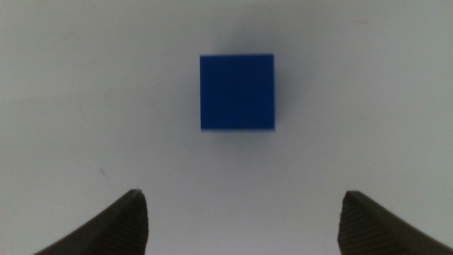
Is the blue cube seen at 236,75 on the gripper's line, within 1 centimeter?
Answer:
No
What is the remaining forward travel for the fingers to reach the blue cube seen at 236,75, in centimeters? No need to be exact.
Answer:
It's 12 centimeters.
